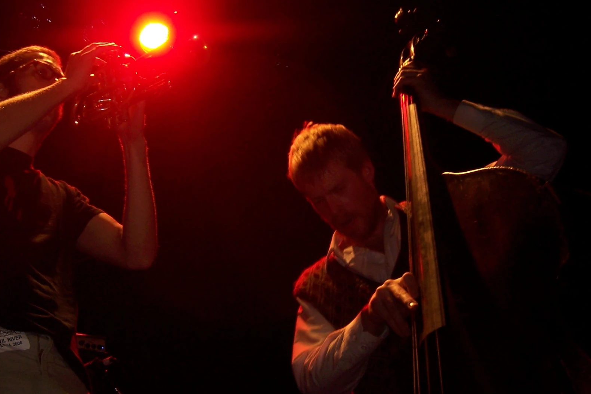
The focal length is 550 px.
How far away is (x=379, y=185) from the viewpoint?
434cm

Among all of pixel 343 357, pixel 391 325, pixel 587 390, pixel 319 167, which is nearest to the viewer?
pixel 587 390

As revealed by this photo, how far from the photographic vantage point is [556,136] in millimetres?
2417

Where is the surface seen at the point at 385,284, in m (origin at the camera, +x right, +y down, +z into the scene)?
(0.27, 0.27, 1.74)

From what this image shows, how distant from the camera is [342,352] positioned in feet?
6.91

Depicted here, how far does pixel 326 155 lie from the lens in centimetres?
260

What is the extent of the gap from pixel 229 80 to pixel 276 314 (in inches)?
79.3

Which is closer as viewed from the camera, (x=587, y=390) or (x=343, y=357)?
(x=587, y=390)

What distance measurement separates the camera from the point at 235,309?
15.7ft

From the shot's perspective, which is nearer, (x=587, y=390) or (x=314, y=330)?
(x=587, y=390)

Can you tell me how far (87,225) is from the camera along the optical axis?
95.7 inches

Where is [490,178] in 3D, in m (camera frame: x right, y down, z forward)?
(0.58, -0.05, 1.73)

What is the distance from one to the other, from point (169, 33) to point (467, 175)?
234cm

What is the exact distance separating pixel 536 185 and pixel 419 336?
55 cm

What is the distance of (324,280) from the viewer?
99.4 inches

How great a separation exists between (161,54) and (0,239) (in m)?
1.29

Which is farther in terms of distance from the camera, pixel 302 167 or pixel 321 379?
pixel 302 167

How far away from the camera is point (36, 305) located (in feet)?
5.86

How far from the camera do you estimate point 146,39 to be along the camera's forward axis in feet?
11.3

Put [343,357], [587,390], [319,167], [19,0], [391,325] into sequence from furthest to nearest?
1. [19,0]
2. [319,167]
3. [343,357]
4. [391,325]
5. [587,390]

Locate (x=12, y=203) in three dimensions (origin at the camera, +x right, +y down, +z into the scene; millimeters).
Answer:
(-1076, 24, 2013)

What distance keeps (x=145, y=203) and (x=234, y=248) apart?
2.47 metres

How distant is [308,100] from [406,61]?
7.16ft
